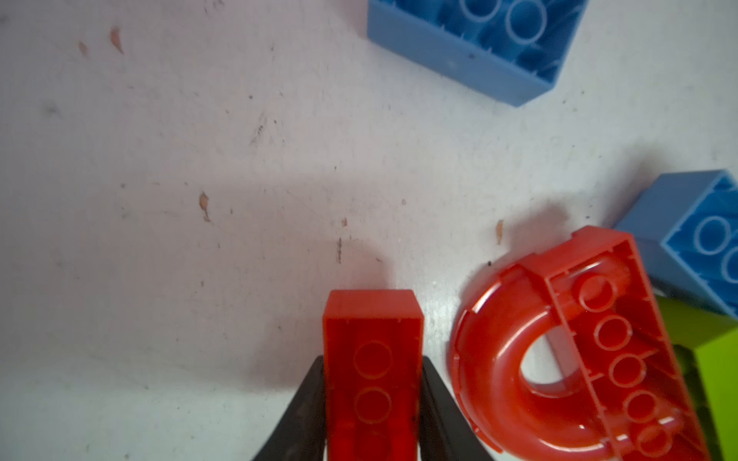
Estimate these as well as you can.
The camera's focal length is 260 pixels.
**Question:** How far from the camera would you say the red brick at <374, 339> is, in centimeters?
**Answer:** Depth: 7.8 centimeters.

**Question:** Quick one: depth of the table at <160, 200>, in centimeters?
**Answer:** Approximately 10.3 centimeters.

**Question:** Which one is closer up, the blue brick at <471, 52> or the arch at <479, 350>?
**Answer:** The blue brick, it seems.

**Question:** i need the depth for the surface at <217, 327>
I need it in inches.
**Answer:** The surface at <217, 327> sits about 4.3 inches away.

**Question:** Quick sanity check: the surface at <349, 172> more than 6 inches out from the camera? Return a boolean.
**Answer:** False

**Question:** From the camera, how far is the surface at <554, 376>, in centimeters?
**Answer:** About 12.1 centimeters from the camera.

